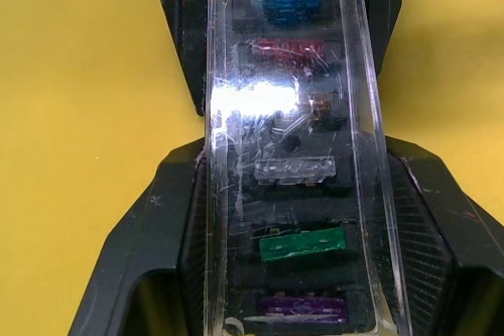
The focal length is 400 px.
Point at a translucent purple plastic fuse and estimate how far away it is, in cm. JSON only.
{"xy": [276, 309], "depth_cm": 7.9}
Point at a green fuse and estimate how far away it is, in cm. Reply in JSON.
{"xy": [326, 240], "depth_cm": 8.3}
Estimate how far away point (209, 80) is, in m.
0.10
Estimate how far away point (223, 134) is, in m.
0.09
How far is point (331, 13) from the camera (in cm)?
10.4
